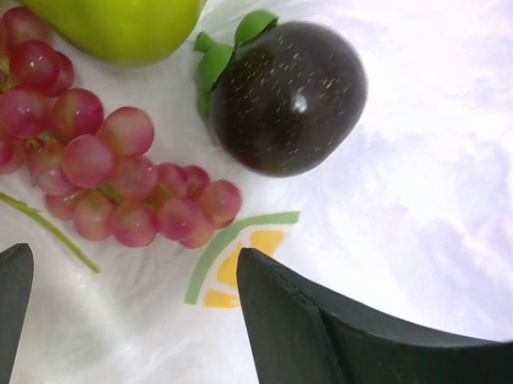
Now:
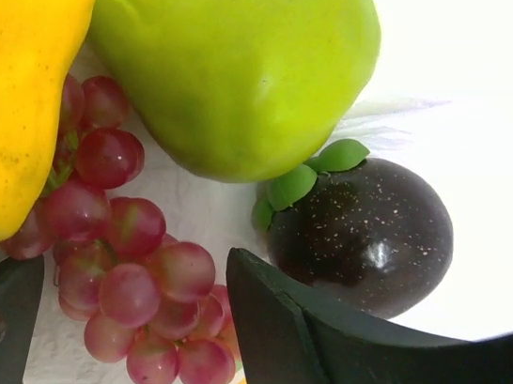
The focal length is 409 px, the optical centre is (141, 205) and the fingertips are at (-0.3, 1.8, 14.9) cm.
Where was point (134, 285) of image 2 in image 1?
[85, 147]
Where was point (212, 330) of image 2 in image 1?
[180, 191]
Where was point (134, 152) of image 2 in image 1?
[56, 57]
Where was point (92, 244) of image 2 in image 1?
[47, 138]
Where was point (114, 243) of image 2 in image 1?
[63, 129]
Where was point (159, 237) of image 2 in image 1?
[100, 117]
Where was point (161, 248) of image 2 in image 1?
[104, 122]
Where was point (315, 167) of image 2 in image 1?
[232, 43]
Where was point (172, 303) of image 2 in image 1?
[125, 159]
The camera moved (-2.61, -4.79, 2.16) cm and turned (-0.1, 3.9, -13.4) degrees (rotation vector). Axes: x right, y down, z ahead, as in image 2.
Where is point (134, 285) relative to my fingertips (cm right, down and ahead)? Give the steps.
Match in image 1: (85, 147)
Lens distortion: small
Without the rotation = (85, 147) rotated by (0.1, -3.9, 13.4) degrees = (72, 131)
Disparity in y = 131 - 285 = -154 px
Pixels from centre = 131 - 205 = -74 px
Depth = (focal length * move down - pixels from centre * move ahead) / disparity = (409 * (-4.79) - (-74) * 2.16) / (-154) = (-1959.11 - (-159.84)) / (-154) = -1799.27 / (-154) = 11.7 cm
Right of the camera = (x - centre x) * depth / focal length = (134 - 141) * 11.7 / 409 = -0.2 cm
Down from the camera = (y - centre y) * depth / focal length = (285 - 205) * 11.7 / 409 = 2.3 cm
Offset = (right, down, depth) - fingertips = (-0.2, 2.3, 11.7) - (-0.3, 1.8, 14.9) = (0.1, 0.5, -3.2) cm
Between the fingers? no
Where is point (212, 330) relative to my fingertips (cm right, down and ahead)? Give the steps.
Match in image 1: (180, 191)
Lens distortion: small
Without the rotation = (180, 191) rotated by (0.1, -3.9, 13.4) degrees = (155, 197)
Disparity in y = 197 - 330 = -133 px
Pixels from centre = 197 - 205 = -8 px
Depth = (focal length * move down - pixels from centre * move ahead) / disparity = (409 * (-4.79) - (-8) * 2.16) / (-133) = (-1959.11 - (-17.28)) / (-133) = -1941.83 / (-133) = 14.6 cm
Right of the camera = (x - centre x) * depth / focal length = (212 - 141) * 14.6 / 409 = 2.5 cm
Down from the camera = (y - centre y) * depth / focal length = (330 - 205) * 14.6 / 409 = 4.5 cm
Offset = (right, down, depth) - fingertips = (2.5, 4.5, 14.6) - (-0.3, 1.8, 14.9) = (2.8, 2.7, -0.3) cm
Between the fingers? maybe
